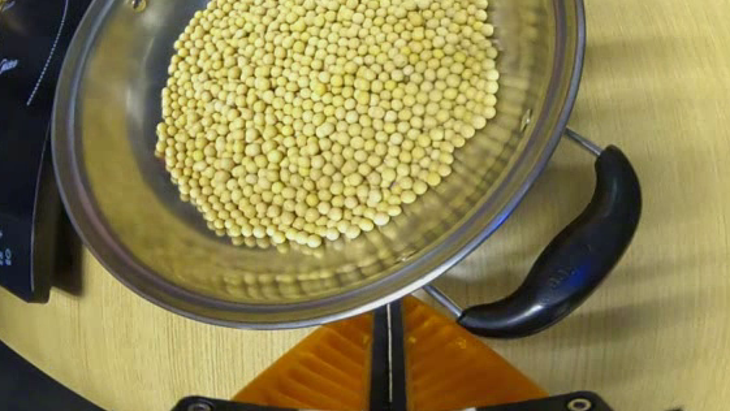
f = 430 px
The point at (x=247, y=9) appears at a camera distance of 20.9cm.
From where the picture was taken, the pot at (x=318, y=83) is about 19.6cm away.
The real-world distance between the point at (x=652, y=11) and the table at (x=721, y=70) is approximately 5.7cm.
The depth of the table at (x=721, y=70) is 15.4cm.
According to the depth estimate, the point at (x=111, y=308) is 24.8cm from the camera.
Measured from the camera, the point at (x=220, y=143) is 20.7cm away.
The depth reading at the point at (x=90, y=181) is 19.0cm.
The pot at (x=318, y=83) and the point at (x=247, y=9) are 7.5cm apart.
